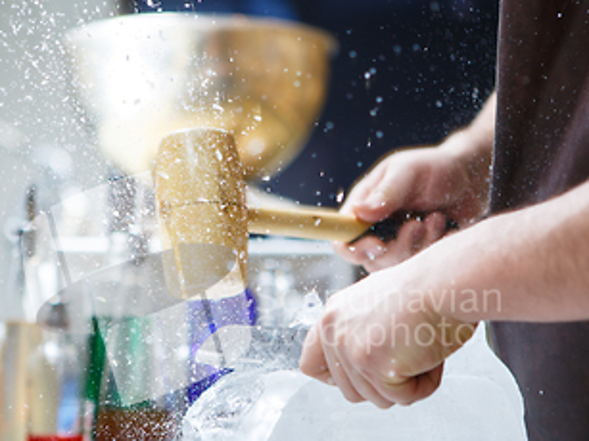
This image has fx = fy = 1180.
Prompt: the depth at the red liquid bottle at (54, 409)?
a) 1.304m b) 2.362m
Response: a)

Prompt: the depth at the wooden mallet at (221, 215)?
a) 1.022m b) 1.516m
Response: a)

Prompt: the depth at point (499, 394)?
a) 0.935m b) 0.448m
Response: a)

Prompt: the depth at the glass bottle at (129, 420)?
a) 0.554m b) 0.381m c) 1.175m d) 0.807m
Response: c)

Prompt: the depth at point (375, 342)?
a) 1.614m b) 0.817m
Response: b)

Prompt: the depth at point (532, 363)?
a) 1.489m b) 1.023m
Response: b)

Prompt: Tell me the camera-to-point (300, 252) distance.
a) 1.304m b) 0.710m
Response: a)

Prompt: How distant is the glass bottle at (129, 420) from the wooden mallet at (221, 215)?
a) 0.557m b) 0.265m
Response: b)

